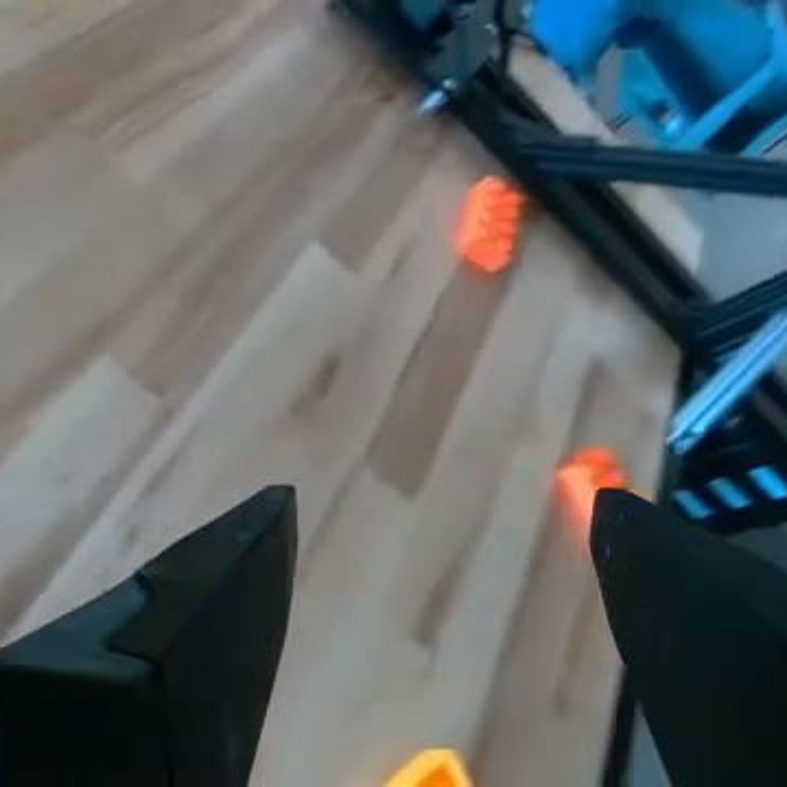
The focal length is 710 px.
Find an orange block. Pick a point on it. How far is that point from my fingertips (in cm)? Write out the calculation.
Where the fingertips would meet: at (459, 524), depth ≈ 11.0 cm
Orange block: at (488, 226), depth ≈ 49.1 cm
Ahead = object depth − fingertip depth = 49.1 − 11.0 = 38.1 cm
Right of the fingertips ≈ 5.6 cm
Down from the fingertips ≈ -14.0 cm
Straight-line distance = √(ahead² + right² + down²) = √(38.1² + 5.6² + (-14.0)²) = 41.0 cm
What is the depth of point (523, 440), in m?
0.464
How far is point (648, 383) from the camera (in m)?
0.574
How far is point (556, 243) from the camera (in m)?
0.564
